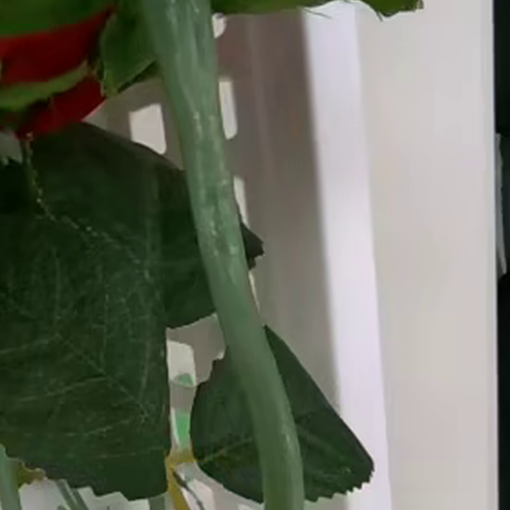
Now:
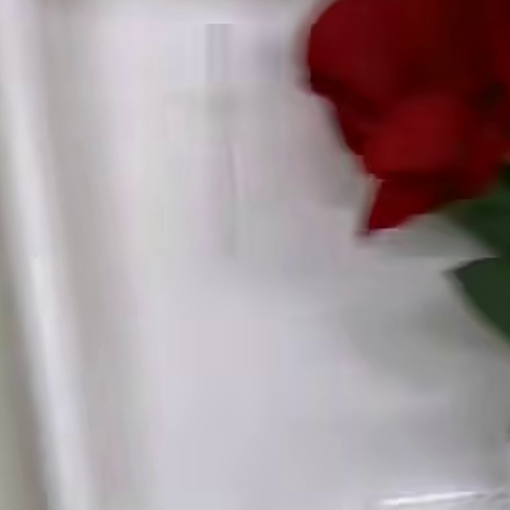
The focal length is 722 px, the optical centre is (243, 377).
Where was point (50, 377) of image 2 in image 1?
out of view
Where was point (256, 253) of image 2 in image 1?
out of view
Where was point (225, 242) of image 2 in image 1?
out of view
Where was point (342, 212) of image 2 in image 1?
out of view
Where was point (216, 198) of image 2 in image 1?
out of view
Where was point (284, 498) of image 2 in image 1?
out of view
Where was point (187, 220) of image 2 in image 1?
out of view
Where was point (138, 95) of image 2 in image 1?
out of view
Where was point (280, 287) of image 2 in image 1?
out of view
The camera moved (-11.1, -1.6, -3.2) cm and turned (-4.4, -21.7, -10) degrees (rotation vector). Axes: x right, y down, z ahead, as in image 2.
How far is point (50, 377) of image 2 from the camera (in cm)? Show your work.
Same point in image 1: out of view, so can't triangulate
Depth ~ 23.0 cm
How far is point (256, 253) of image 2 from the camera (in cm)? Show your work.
Same point in image 1: out of view, so can't triangulate
Depth ~ 25.5 cm
